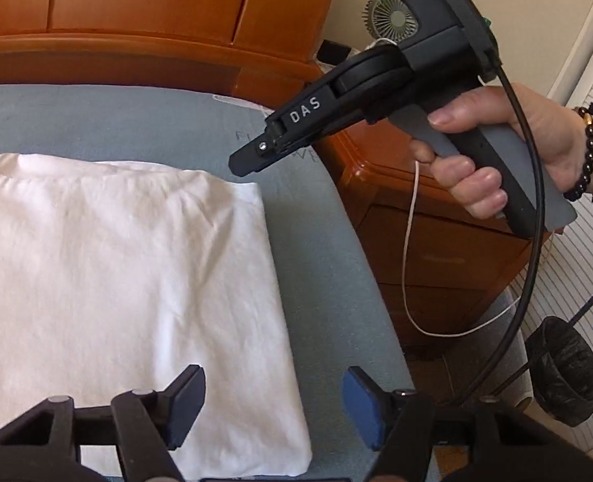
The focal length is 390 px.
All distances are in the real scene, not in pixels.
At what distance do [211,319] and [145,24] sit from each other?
1.391 ft

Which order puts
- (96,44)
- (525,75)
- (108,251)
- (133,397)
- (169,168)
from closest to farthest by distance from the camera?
(133,397)
(108,251)
(169,168)
(96,44)
(525,75)

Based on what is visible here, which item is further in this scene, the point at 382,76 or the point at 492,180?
the point at 492,180

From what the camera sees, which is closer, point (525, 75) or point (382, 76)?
point (382, 76)

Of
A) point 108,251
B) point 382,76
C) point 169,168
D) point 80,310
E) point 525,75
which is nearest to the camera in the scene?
point 382,76

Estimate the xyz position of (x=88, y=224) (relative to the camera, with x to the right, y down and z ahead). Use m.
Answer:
(-0.134, -0.013, 0.224)

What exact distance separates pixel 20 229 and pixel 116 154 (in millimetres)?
148

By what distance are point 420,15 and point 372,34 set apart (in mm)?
490

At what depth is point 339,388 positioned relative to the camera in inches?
9.06

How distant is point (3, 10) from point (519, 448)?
63.3 centimetres

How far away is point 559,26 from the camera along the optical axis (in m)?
0.629

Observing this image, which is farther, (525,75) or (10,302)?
(525,75)

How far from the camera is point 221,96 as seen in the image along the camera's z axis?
50.4 centimetres

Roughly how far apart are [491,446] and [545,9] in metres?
0.936

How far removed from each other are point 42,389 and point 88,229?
4.33 inches

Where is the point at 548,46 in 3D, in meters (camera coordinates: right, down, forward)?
(0.579, -0.464, 0.665)

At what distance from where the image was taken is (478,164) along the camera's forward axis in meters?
0.193

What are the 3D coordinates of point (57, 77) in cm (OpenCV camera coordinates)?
(-31.8, -23.4, 42.1)

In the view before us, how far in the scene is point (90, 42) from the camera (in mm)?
396

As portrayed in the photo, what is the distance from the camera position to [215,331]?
0.665ft

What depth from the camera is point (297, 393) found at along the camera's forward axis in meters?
0.195

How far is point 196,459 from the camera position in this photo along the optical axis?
15.0 centimetres

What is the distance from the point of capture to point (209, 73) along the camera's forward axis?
19.19 inches
